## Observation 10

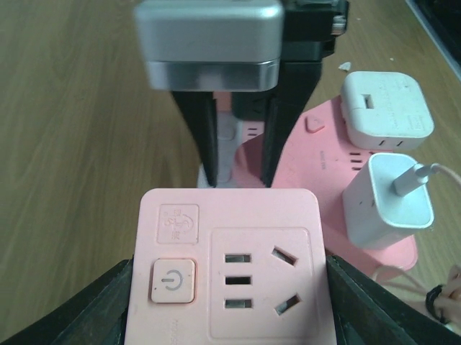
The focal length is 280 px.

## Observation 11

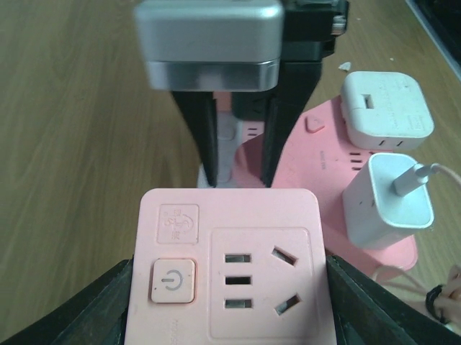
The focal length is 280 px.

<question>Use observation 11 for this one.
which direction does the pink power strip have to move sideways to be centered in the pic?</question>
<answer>left</answer>
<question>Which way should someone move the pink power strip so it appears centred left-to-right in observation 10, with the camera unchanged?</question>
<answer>left</answer>
